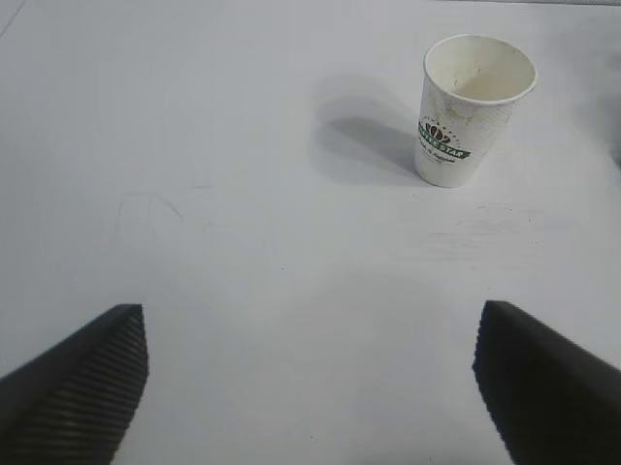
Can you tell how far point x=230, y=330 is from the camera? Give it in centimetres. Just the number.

37.6

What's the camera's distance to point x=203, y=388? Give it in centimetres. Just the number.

35.1

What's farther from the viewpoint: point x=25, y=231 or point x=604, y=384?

point x=25, y=231

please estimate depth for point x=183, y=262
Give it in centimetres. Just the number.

41.1

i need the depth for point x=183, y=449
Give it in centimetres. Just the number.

32.9

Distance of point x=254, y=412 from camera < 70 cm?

yes

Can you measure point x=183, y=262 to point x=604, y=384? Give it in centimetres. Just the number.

36.0

